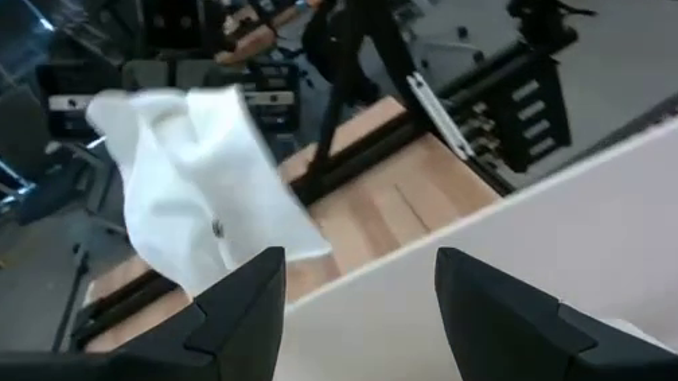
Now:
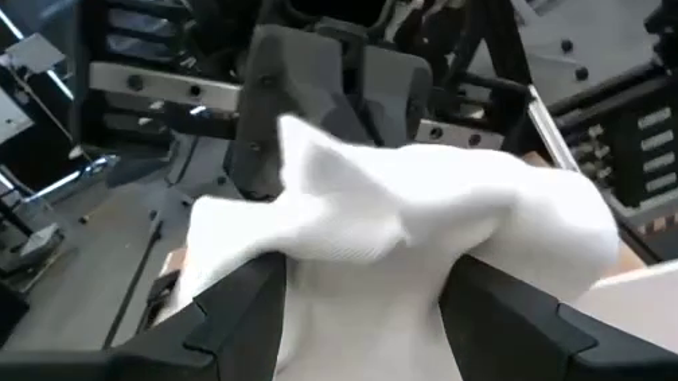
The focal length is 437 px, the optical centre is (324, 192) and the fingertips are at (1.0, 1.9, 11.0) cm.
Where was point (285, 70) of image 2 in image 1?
[137, 82]
